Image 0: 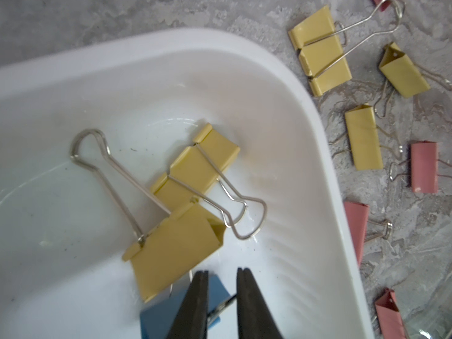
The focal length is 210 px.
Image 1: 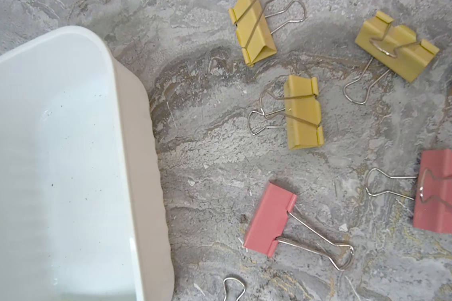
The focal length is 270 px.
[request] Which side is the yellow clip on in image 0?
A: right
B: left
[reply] A: right
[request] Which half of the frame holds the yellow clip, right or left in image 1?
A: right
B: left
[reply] A: right
